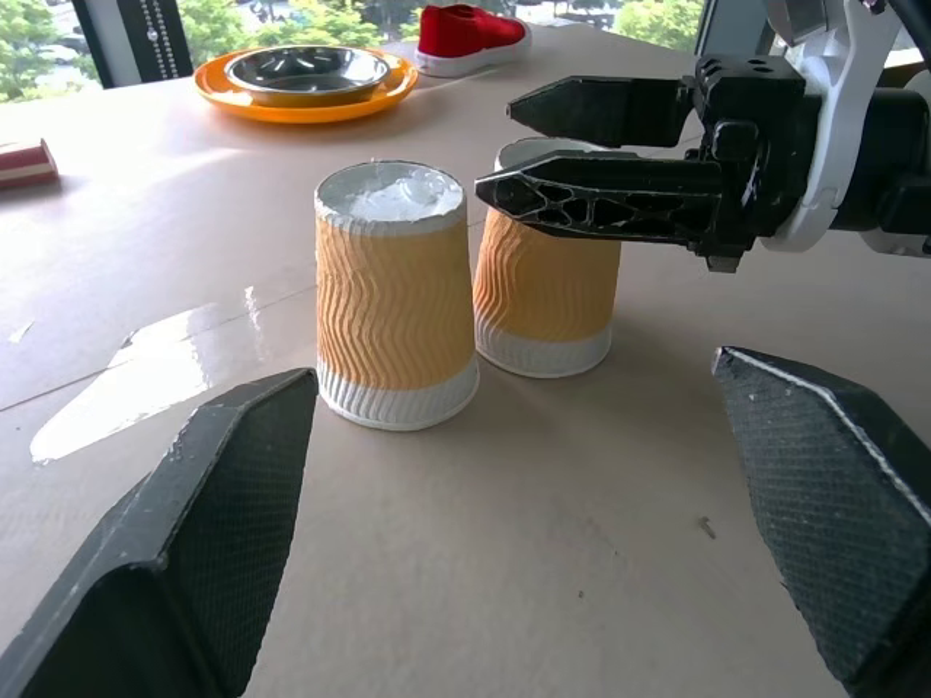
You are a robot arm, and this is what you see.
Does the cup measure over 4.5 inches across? no
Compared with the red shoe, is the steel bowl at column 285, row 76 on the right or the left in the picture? left
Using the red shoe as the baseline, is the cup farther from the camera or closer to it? closer
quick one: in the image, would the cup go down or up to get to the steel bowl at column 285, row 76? up
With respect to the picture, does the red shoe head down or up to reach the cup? down
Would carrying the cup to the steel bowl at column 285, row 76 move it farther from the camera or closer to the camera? farther
